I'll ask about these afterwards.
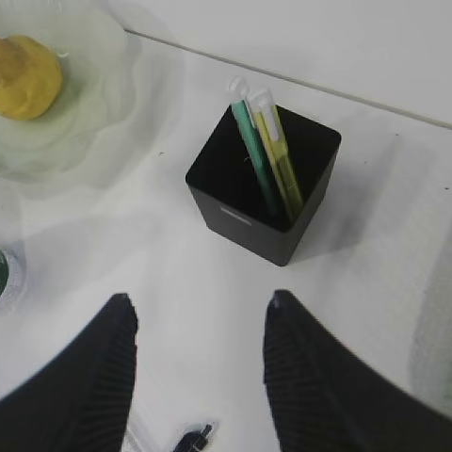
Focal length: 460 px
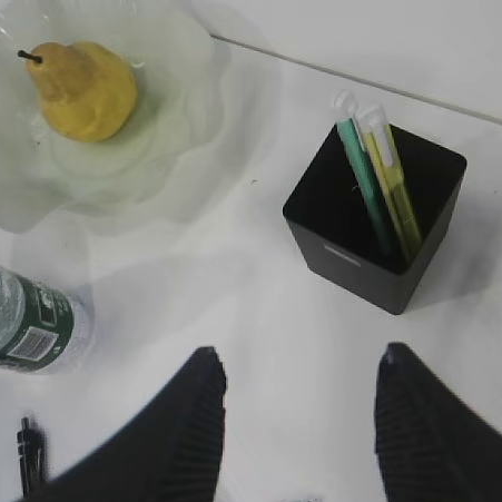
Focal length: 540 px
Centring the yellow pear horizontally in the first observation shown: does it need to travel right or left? Right
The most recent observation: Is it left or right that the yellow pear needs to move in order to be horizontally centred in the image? Right
